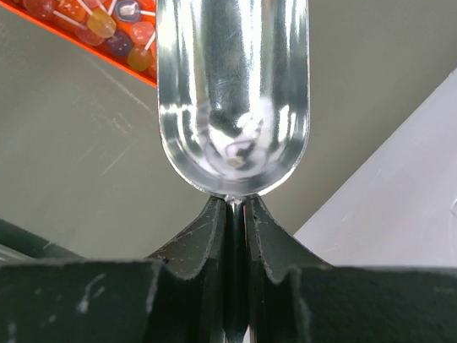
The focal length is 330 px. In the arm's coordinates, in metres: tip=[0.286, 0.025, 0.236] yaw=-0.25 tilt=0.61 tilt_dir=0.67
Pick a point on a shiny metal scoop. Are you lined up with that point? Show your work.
Shiny metal scoop: pixel (232, 14)
Where the gripper would land if lowered straight down: (154, 94)
Gap right in the image ≈ -0.002 m
Gap up in the image ≈ 0.076 m
Image right, in the arm's axes = (cos(yaw), sin(yaw)) = (cos(-0.25), sin(-0.25)) = (0.969, -0.247)
Image up, in the arm's axes = (-sin(yaw), cos(yaw)) = (0.247, 0.969)
Move = gap right * image right + gap up * image up = -0.002 * (0.969, -0.247) + 0.076 * (0.247, 0.969) = (0.017, 0.074) m
New position = tip + move = (0.286, 0.025) + (0.017, 0.074) = (0.303, 0.099) m
Length of the move = sqrt(0.017^2 + 0.074^2) = 0.076 m
Lined up (within 0.02 m)? 0.076 >= 0.02, so no
